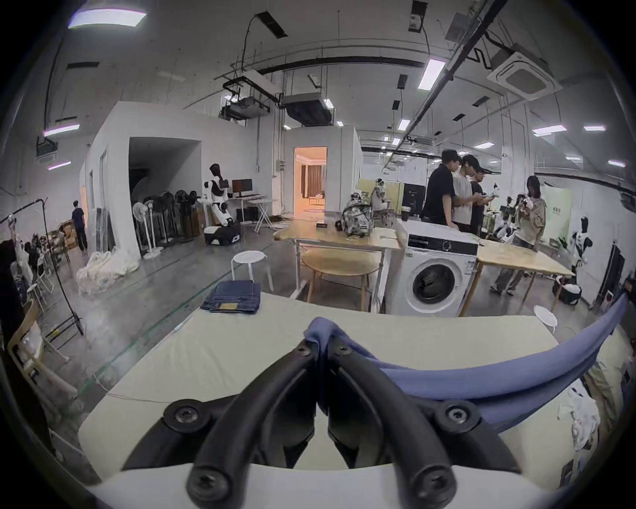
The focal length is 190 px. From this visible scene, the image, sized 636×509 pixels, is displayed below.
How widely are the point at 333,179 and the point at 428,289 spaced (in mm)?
5263

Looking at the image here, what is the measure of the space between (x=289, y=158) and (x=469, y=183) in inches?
222.21

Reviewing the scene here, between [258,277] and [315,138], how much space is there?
17.124 ft

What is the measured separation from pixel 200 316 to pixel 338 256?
4.383ft

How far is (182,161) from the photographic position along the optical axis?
3754mm

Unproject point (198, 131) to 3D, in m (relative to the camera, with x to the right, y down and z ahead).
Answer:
(-2.876, -2.964, 3.299)

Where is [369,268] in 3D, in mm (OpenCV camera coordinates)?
(446, 116, 1602)

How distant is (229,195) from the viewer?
4821 millimetres

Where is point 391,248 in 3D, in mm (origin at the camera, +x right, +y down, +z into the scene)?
(510, -44, 1261)

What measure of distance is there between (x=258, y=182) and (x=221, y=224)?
2.660 m

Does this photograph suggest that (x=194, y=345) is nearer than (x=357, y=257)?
Yes

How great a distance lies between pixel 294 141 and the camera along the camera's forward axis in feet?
18.377

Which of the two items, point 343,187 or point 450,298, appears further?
point 343,187

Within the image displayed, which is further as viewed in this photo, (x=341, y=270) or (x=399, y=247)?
(x=341, y=270)

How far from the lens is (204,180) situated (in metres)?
3.849

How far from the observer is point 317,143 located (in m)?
5.478

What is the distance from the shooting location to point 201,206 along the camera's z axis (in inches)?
158.63

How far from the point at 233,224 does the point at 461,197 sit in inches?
141.79

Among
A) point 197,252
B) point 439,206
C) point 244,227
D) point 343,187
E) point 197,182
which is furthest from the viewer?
point 343,187

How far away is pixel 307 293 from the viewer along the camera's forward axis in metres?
1.915

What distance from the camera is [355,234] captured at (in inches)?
57.85

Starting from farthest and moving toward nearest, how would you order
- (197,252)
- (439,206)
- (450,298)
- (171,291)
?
(197,252) > (171,291) > (439,206) > (450,298)

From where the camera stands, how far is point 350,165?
217.45 inches
